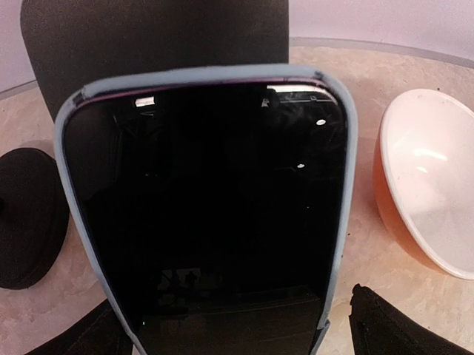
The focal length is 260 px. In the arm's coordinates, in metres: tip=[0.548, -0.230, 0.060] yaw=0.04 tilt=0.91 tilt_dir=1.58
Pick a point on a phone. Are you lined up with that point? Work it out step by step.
Phone: pixel (208, 177)
Where the gripper would land, going straight down: (241, 307)
Error right in the image: about -0.008 m
Error up in the image: about 0.030 m
Image right, in the arm's axes = (cos(yaw), sin(yaw)) = (cos(0.04), sin(0.04)) = (0.999, 0.040)
Image up, in the arm's axes = (-sin(yaw), cos(yaw)) = (-0.040, 0.999)
Move = error right * image right + error up * image up = -0.008 * (0.999, 0.040) + 0.030 * (-0.040, 0.999) = (-0.009, 0.030) m
Target = tip + move = (0.548, -0.230) + (-0.009, 0.030) = (0.539, -0.200) m
Distance to move = sqrt((-0.009)^2 + 0.030^2) = 0.031 m
Lined up (within 0.02 m)? 0.031 >= 0.02, so no
